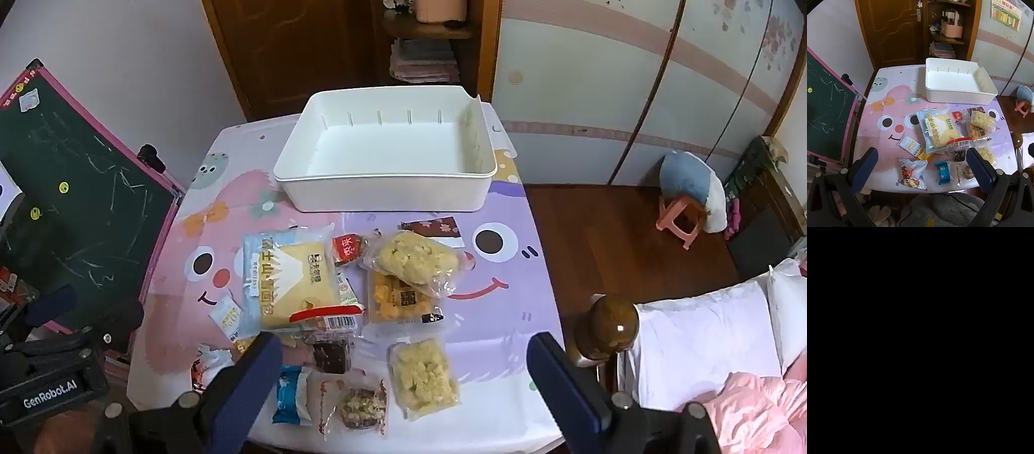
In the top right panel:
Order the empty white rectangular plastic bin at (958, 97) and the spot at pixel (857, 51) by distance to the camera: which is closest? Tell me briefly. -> The empty white rectangular plastic bin at (958, 97) is closer to the camera.
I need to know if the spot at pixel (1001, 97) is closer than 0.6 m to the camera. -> No
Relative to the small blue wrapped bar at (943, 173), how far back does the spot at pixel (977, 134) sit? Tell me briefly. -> Approximately 0.043 m.
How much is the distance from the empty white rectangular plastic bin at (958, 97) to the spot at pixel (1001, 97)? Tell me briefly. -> I get 1.513 m.
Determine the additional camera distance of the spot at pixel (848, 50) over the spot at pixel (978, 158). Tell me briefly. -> 0.766 m farther.
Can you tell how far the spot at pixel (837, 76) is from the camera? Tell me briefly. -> Looks like 0.514 m.
